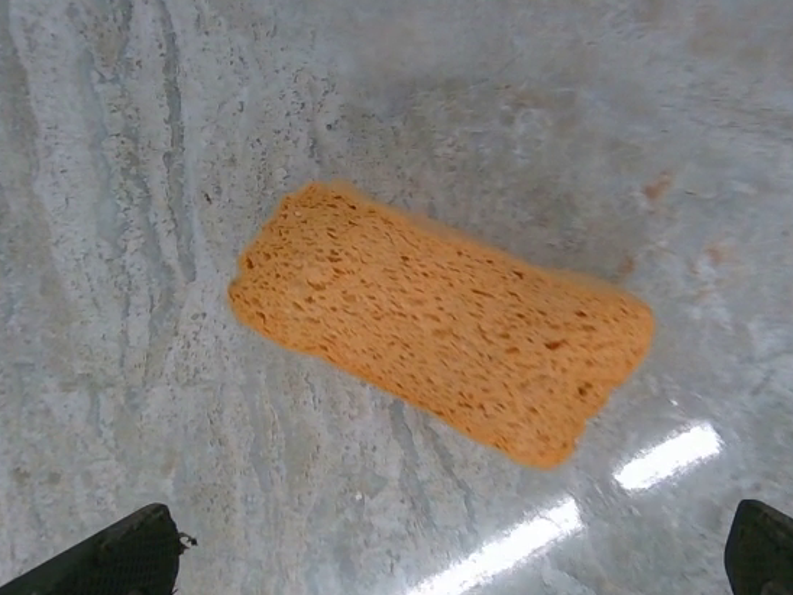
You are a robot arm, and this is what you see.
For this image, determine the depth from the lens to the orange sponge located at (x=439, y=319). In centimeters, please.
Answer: 15.8
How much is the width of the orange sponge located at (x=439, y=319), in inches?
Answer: 1.9
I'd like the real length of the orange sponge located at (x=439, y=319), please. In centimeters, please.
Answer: 10.6
